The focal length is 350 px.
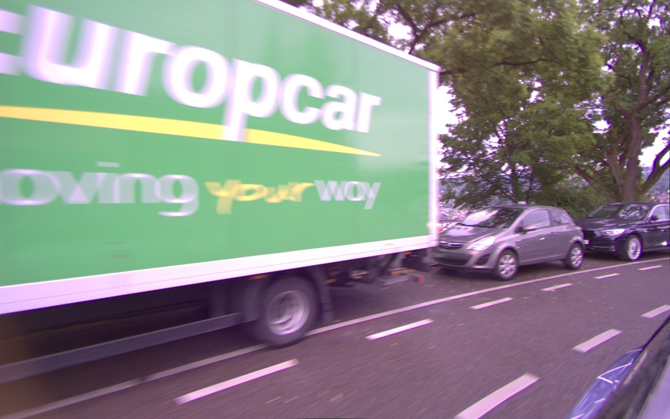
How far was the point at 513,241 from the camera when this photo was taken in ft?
22.7

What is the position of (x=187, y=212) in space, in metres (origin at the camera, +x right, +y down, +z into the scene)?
(-1.17, 0.06, 2.82)

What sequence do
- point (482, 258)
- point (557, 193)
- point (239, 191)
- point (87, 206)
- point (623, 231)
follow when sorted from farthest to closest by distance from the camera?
point (557, 193), point (623, 231), point (482, 258), point (239, 191), point (87, 206)

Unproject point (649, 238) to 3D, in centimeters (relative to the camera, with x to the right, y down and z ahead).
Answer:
(885, 89, 962)

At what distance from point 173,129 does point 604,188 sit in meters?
22.2

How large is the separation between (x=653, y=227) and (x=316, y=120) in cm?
1073

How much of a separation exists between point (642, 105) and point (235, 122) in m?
23.7

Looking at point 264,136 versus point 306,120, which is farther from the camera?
point 306,120

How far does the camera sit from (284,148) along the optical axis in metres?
3.37

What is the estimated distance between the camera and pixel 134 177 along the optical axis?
258 cm

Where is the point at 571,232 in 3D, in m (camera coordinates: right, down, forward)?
(5.44, 0.60, 7.84)

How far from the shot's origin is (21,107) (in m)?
2.16

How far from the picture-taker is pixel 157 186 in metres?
2.69

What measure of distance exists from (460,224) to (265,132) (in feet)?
19.3

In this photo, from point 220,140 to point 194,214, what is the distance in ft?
2.14

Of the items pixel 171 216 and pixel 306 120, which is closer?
pixel 171 216

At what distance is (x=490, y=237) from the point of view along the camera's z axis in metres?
6.84

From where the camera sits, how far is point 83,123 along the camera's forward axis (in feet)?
7.81

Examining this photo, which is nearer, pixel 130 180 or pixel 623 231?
pixel 130 180

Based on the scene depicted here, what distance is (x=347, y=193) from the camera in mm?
3902

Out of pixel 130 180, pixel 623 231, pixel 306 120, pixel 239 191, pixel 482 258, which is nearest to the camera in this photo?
pixel 130 180

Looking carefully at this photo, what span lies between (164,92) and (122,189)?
787 mm

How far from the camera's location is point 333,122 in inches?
149
